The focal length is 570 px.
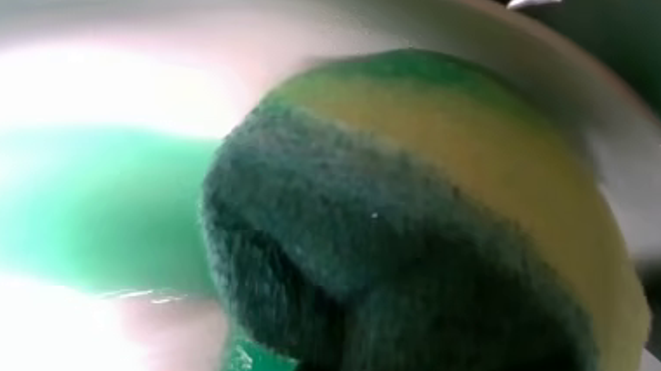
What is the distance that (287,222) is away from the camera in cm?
8.5

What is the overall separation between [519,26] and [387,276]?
46mm

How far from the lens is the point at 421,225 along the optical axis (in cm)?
8.3

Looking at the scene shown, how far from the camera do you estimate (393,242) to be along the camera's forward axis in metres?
0.082

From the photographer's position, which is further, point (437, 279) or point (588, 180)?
point (588, 180)

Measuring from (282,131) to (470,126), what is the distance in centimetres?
2.9

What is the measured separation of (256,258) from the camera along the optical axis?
89 mm

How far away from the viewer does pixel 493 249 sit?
0.279 ft

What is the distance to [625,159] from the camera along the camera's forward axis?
4.21 inches

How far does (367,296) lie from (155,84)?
0.045 metres

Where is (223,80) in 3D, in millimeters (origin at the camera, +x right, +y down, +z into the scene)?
(-16, -16, 87)

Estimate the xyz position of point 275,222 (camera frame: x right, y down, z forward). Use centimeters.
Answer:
(-0.8, 0.5, 8.5)

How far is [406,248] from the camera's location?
83 millimetres

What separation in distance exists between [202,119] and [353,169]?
0.026 metres

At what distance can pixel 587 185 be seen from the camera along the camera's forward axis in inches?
4.01

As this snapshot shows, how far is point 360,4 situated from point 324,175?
0.026m

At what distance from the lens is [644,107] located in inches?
4.05

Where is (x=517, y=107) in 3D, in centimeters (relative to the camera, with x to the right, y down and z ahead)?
(3.2, -1.4, 9.5)

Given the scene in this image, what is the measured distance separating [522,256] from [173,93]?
0.059m
